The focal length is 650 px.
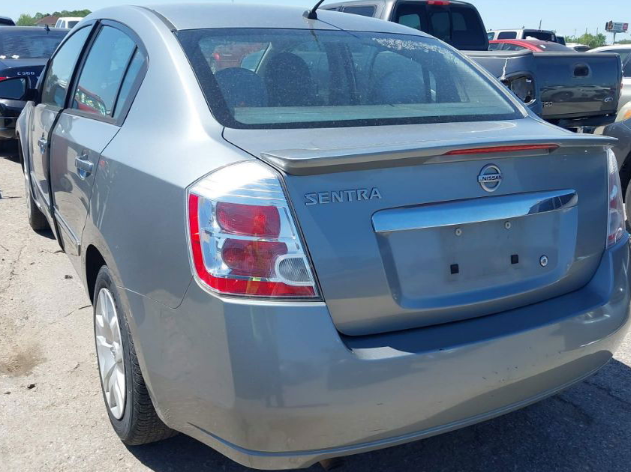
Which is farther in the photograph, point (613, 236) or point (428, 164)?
point (613, 236)

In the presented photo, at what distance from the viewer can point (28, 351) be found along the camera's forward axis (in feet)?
11.7

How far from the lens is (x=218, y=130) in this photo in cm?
224

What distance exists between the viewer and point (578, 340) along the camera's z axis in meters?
2.32

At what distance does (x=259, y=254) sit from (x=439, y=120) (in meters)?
1.09

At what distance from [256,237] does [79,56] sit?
2.29m

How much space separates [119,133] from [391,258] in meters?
1.33

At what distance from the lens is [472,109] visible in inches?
113

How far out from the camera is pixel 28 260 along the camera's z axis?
16.3ft

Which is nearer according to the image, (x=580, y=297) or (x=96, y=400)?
(x=580, y=297)

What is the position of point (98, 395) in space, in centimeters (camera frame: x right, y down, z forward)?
(-106, 78, 317)

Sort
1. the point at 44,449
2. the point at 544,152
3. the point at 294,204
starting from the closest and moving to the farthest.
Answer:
the point at 294,204
the point at 544,152
the point at 44,449

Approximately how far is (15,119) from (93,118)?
5.86 metres

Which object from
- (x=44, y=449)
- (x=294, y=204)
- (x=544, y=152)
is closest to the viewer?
(x=294, y=204)

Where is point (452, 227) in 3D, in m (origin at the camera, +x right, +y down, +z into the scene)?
(0.44, -0.03, 2.10)

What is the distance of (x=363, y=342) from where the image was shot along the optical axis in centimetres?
198

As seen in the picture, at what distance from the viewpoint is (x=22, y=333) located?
12.4ft

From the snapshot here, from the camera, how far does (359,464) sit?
8.89 feet

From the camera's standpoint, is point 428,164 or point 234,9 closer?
point 428,164

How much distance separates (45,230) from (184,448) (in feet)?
11.5

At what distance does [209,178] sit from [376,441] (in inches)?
37.8

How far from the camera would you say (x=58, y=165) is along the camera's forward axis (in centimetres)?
349

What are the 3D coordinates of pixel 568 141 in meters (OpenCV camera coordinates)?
(0.89, -0.34, 2.32)
